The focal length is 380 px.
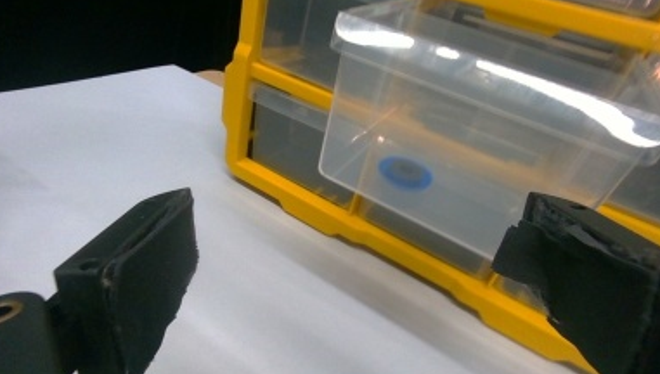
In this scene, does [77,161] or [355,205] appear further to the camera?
[77,161]

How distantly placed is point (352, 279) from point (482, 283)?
98mm

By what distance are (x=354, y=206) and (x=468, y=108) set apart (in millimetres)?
180

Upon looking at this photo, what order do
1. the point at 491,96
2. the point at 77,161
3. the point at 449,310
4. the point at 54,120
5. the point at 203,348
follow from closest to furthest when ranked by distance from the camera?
the point at 491,96
the point at 203,348
the point at 449,310
the point at 77,161
the point at 54,120

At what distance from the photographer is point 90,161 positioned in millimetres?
346

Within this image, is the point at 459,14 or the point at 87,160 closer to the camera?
the point at 459,14

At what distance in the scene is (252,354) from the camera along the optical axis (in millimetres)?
228

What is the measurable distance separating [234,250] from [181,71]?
0.397 meters

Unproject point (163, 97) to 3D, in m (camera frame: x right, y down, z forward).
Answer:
(-0.220, -0.118, 0.490)

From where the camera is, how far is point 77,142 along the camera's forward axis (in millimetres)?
366

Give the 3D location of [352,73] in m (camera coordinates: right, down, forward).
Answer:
(0.010, -0.049, 0.162)

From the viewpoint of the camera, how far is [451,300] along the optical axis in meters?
0.302

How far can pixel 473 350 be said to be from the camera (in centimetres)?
26.7

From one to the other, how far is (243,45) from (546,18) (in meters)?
0.214

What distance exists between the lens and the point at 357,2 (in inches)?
9.97

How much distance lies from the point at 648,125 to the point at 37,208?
0.366 metres

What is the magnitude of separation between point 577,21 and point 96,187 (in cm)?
36.4

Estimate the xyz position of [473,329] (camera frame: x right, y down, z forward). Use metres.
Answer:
(0.106, 0.106, 0.282)

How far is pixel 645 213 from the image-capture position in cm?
22.1

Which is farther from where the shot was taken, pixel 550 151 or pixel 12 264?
pixel 12 264

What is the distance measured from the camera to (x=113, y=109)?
17.17 inches

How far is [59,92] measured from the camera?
1.457 ft

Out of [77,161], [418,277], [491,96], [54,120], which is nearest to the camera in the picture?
[491,96]
